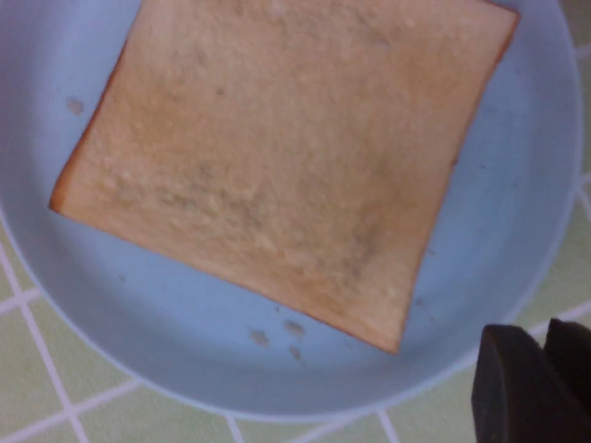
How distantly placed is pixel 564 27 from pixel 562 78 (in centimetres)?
1.6

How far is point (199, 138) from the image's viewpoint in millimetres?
175

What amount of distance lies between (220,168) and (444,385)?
105 mm

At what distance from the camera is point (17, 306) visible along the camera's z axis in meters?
0.193

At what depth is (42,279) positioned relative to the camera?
17.1 cm

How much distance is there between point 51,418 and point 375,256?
0.400ft

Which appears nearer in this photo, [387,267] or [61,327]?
[387,267]

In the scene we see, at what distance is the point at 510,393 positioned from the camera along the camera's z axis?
91mm

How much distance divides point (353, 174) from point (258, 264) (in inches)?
1.62

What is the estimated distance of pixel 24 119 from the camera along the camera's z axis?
0.599 feet

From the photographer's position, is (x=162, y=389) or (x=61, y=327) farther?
(x=61, y=327)

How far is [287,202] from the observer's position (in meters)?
0.174

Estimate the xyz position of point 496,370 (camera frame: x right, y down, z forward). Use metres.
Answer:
(0.037, 0.027, 0.101)

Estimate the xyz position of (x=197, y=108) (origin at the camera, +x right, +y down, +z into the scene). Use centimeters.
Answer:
(-3.0, -3.5, 17.6)

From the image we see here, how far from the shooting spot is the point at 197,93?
176 mm

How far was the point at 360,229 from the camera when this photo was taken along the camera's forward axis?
173mm

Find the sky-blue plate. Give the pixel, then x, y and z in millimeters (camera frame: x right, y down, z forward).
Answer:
(506, 185), at (72, -12, 188)
